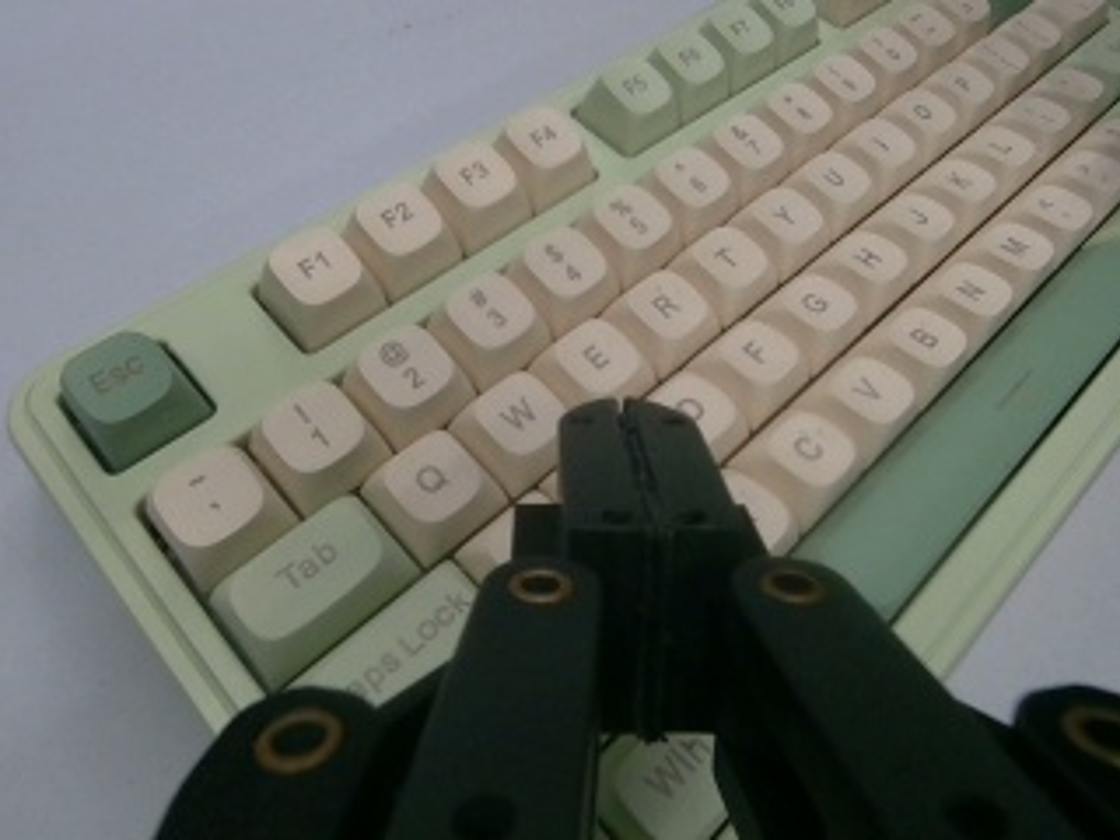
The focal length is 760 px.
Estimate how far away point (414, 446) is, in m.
0.13
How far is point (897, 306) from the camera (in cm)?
16.0
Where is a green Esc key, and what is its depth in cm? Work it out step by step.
Location: (134, 400)
Opposite edges: (77, 427), (177, 362)
Size in the image = √((177 − 77)² + (427 − 362)²) = 119 px
True size ≈ 1.9 cm
Depth = focal length × true size / size in the image = 760 × 1.9 / 119 = 12.1 cm
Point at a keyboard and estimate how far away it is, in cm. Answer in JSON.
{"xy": [866, 229], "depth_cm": 16.5}
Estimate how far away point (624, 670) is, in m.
0.07
